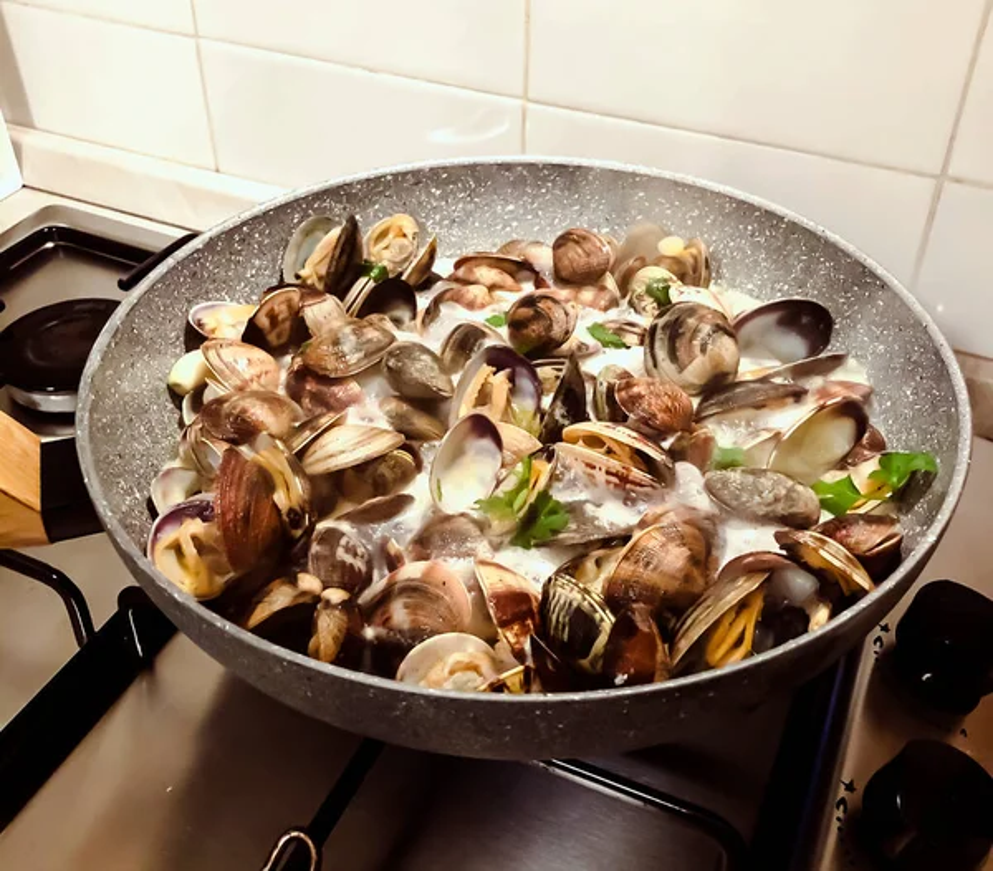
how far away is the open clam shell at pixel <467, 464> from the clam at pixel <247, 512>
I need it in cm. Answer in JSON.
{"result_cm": 7.6}

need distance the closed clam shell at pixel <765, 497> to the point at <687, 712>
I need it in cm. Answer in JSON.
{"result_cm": 10.3}

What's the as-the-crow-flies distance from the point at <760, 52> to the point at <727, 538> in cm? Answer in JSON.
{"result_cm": 18.9}

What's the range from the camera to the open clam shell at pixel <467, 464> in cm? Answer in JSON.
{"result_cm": 49.4}

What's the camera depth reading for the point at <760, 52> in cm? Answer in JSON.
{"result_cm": 56.4}

